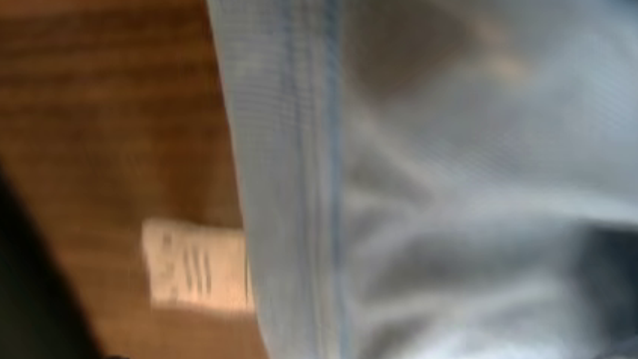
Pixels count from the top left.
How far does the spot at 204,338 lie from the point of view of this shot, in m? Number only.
0.134
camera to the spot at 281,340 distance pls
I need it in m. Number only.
0.130
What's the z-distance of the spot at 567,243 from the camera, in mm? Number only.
100
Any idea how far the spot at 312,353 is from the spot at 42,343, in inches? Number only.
2.8
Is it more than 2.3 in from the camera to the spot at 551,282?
yep
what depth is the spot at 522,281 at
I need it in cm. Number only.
10.8
